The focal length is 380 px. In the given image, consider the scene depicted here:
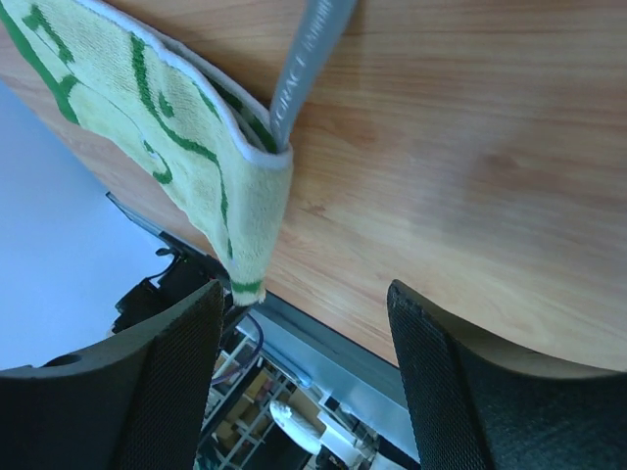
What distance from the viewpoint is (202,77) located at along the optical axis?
141 millimetres

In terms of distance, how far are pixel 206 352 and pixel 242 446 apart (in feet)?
18.66

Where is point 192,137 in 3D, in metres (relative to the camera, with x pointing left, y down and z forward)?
(0.056, -0.046, 0.183)

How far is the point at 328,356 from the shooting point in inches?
19.15

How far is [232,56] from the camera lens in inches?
5.78

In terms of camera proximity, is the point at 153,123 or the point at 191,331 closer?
the point at 191,331

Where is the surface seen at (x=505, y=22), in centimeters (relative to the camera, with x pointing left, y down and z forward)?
(-4.1, -4.4, 7.8)

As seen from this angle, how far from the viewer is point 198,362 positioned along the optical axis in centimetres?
10.9

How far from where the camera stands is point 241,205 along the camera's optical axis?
6.19 inches

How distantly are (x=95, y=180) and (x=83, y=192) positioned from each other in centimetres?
3.1

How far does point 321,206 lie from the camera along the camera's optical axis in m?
0.20

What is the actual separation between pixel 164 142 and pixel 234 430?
5716 millimetres

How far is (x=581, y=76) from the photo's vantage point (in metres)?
0.08

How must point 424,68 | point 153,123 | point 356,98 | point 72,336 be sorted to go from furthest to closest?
point 72,336 > point 153,123 > point 356,98 > point 424,68

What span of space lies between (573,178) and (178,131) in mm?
167

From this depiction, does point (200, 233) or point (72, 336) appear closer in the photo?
point (200, 233)

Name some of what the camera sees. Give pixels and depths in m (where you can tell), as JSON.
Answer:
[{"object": "cable", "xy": [308, 58]}, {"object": "towel", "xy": [185, 157], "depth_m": 0.209}]

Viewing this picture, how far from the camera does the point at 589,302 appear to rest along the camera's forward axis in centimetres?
12.3
